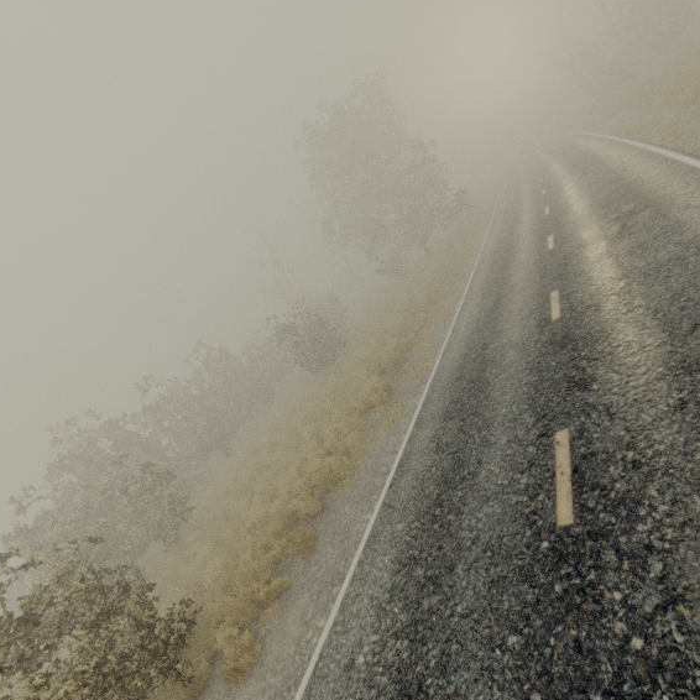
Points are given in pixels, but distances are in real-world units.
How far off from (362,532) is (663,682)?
16.9ft

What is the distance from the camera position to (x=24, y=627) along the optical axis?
6.13 m

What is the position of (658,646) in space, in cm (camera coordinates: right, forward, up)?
(220, 267, -211)

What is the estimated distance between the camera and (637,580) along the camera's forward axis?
309 cm

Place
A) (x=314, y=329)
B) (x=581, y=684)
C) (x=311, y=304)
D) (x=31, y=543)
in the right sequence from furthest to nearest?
(x=311, y=304) → (x=314, y=329) → (x=31, y=543) → (x=581, y=684)

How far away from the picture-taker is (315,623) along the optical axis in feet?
20.0

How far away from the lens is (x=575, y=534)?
3799 millimetres

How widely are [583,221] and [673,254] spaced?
18.2 feet

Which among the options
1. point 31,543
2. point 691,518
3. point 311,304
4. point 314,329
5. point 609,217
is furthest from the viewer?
point 311,304

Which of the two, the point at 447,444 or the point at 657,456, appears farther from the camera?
the point at 447,444

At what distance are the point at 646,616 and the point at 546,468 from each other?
2.04 m

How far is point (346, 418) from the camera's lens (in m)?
12.6

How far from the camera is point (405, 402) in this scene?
11.1 meters

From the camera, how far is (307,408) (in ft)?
62.5

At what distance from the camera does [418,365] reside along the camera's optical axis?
42.6 ft

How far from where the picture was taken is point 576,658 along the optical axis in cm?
296

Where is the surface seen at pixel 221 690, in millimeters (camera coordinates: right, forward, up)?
(-2107, 6464, -5657)

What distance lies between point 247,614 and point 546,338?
784 cm

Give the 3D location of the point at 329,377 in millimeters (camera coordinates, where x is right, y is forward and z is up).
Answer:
(-1085, 22114, -1594)

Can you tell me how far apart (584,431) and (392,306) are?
68.7 ft

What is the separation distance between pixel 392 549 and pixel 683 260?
6645 mm

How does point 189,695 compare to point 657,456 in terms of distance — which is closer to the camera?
point 657,456
